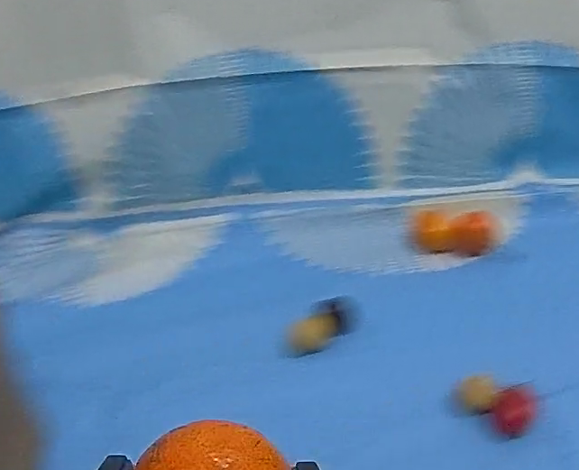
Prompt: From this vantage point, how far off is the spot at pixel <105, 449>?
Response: About 43 cm.

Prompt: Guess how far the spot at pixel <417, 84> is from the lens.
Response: It's roughly 66 cm from the lens.

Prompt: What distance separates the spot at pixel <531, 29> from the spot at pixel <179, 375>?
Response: approx 49 cm

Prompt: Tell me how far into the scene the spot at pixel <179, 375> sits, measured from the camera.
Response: Around 49 cm.

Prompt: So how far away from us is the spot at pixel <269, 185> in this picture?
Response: The camera is 69 cm from the spot at pixel <269, 185>.

